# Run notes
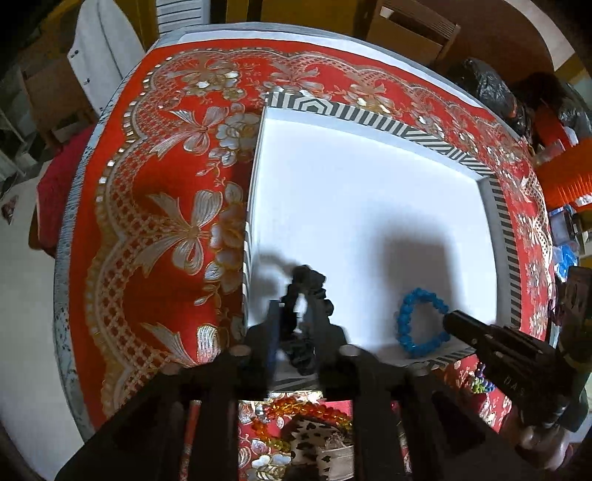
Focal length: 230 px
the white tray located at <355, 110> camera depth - 184 millimetres
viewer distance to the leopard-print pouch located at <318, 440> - 134 millimetres
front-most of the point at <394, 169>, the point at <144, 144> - the point at <144, 144>
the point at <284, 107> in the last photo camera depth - 183 millimetres
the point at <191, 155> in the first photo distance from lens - 175 millimetres
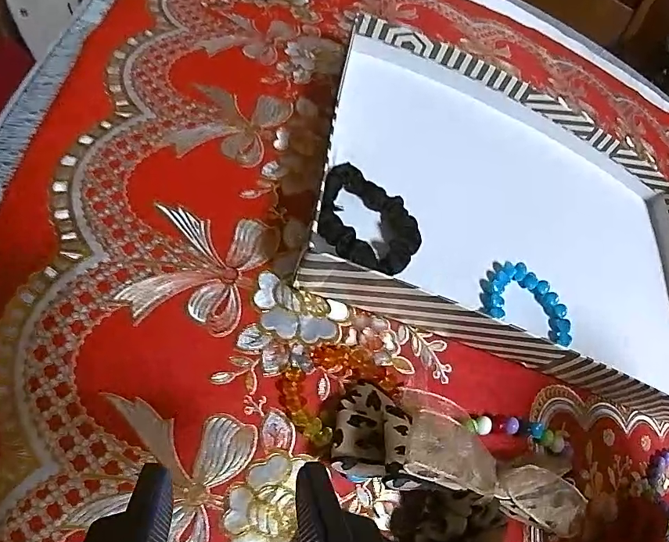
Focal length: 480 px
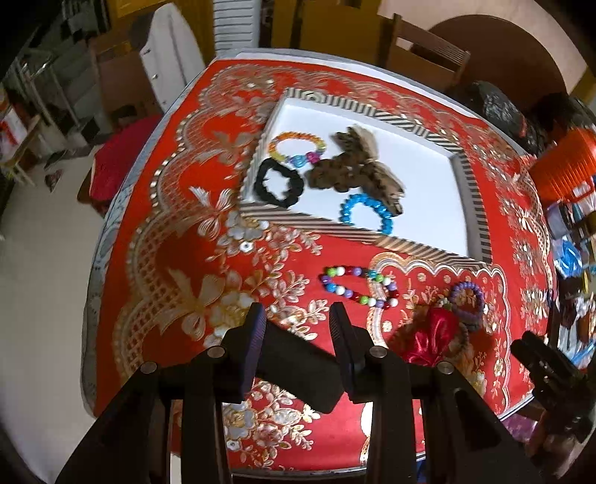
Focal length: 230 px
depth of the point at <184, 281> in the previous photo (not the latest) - 223 millimetres
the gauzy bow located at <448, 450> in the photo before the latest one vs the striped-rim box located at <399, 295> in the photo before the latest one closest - the gauzy bow
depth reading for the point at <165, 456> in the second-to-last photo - 182 millimetres
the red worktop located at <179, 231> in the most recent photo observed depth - 232 millimetres
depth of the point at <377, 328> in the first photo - 170 millimetres
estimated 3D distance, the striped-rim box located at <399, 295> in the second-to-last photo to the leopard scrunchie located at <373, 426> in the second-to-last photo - 61 millimetres
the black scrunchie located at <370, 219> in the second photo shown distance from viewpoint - 272 millimetres
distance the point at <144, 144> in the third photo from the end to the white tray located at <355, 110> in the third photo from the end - 207 millimetres
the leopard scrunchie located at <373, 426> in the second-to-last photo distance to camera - 199 millimetres
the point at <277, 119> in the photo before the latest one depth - 295 millimetres
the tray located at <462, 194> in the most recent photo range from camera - 309 millimetres
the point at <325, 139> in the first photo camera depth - 203 millimetres
